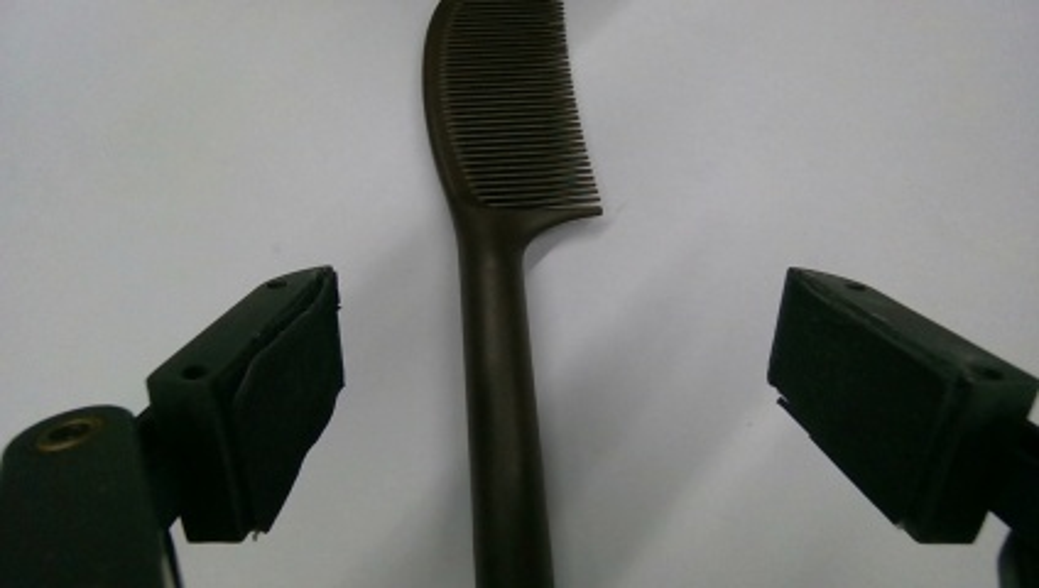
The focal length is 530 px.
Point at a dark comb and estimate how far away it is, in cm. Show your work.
Location: (498, 86)
Edges: (429, 121), (571, 94)
Apparent size = √((571 - 429)² + (121 - 94)²) = 145 px
Physical size ≈ 4.9 cm
Depth = focal length × physical size / apparent size = 530 × 4.9 / 145 = 17.9 cm
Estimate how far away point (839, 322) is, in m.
0.08
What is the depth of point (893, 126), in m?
0.17
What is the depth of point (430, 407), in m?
0.15
